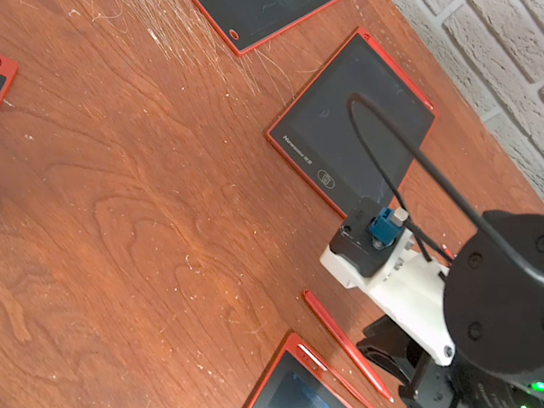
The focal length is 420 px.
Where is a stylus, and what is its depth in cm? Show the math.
Pixel: (310, 300)
Edges: (304, 291), (392, 401)
Size in pixels = √((392 − 304)² + (401 − 291)²) = 141 px
Physical size ≈ 11.7 cm
Distance = focal length × physical size ÷ size in pixels = 420 × 11.7 ÷ 141 = 34.9 cm
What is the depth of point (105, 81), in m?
0.343
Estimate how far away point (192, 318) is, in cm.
30.9
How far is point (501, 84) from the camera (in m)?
0.564
